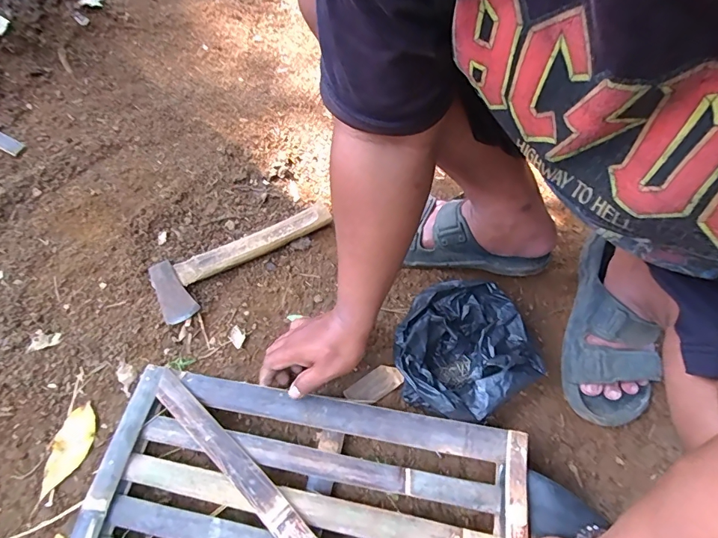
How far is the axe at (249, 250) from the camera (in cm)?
61.8
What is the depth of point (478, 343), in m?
0.507
